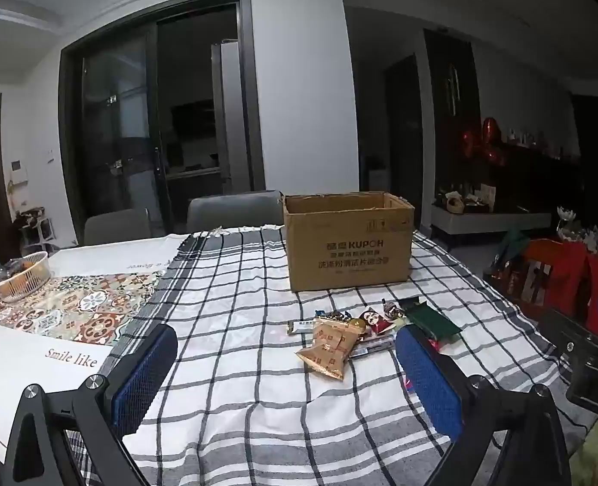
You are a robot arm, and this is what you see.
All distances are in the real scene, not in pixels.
Measured point to point, the spot at (272, 163) and the spot at (464, 170) are 6.9 ft apart.
As for the spot at (401, 171) and the spot at (430, 208), the farther away is the spot at (401, 171).
Compared with the spot at (272, 163), the spot at (464, 170) is farther from the lens by 2.6 ft.
A straight line from the spot at (430, 208) to the spot at (401, 171) would be 2.9 ft long.
From the viewpoint, the spot at (171, 88) is farther than the spot at (463, 227) by approximately 1.2 ft.
A straight line from the spot at (463, 227) to the spot at (171, 88) would be 11.8 ft long.
From where the picture was taken, the spot at (98, 78) is about 4.1 ft away.
